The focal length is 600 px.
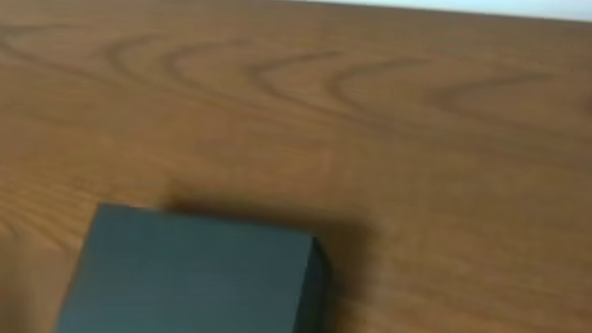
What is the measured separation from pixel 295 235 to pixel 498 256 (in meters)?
0.176

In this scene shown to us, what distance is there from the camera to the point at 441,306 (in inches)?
19.93

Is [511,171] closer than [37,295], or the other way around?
[511,171]

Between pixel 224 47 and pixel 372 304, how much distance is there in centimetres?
34.3

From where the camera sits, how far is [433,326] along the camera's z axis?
49.9 cm

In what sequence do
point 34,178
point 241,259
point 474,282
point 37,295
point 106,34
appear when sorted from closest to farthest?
point 241,259 → point 474,282 → point 37,295 → point 34,178 → point 106,34

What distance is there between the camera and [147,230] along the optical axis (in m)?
0.505

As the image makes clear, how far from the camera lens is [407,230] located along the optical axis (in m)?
0.543

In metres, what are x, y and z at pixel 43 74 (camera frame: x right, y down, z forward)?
(-0.323, -0.117, 0.742)

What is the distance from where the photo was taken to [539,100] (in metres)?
0.575

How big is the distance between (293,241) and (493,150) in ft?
0.702

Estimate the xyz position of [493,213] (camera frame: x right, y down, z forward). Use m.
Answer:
(0.168, 0.041, 0.534)

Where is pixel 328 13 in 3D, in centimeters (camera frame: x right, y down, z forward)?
(3.4, -17.0, 68.2)

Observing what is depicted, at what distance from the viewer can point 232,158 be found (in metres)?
0.619

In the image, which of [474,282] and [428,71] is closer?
[474,282]

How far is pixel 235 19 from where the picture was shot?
0.710 m

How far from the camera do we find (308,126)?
616 millimetres

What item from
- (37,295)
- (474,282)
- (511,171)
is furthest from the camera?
(37,295)

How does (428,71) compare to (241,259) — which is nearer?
(241,259)

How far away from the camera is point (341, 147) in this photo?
598 mm

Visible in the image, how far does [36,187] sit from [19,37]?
0.249 metres

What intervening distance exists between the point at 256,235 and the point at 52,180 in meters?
0.305

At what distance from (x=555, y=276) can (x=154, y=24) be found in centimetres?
52.3
